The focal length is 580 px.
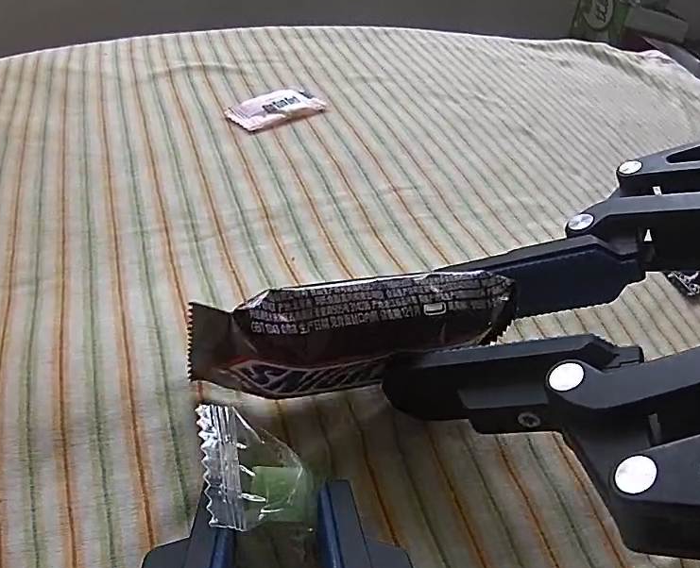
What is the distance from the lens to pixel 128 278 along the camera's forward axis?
0.171 m

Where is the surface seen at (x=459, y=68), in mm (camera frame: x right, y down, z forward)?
(71, -137, 346)

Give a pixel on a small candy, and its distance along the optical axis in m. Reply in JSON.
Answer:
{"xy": [264, 481], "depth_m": 0.116}

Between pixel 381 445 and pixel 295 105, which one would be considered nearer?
pixel 381 445

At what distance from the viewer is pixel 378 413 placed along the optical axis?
0.149 meters

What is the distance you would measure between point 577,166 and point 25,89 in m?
0.287

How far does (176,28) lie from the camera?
69.9cm

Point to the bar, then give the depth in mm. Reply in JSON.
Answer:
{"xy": [354, 325], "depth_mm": 129}

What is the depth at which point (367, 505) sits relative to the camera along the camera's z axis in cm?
13.1

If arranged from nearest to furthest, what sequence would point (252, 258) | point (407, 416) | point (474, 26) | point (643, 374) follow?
point (643, 374) < point (407, 416) < point (252, 258) < point (474, 26)

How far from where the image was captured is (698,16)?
3.379ft

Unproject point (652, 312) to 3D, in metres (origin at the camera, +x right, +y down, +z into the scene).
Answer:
(0.118, 0.008, 0.204)

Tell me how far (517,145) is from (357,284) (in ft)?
0.609

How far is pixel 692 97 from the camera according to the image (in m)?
0.418

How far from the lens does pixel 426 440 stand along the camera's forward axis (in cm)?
14.7

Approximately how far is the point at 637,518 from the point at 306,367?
77 mm

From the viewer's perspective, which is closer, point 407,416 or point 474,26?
point 407,416

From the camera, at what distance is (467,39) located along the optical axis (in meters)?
0.393

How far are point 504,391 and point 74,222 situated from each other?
15.1 cm
